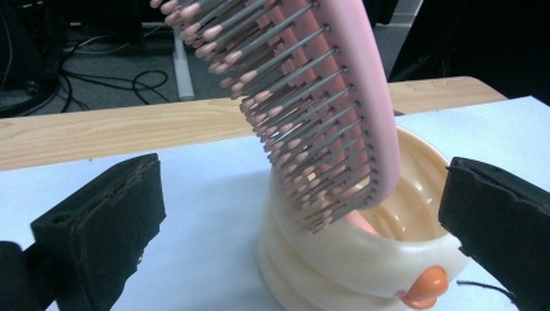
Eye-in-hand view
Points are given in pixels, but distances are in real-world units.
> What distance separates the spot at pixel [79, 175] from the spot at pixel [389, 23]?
100.8 in.
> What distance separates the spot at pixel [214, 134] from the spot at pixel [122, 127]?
3.8 in.
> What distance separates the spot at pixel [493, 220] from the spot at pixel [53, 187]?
10.5 in.
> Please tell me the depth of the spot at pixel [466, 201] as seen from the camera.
3.1 in.
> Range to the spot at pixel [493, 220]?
2.8 in.
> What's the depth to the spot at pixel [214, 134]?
12.2 in.
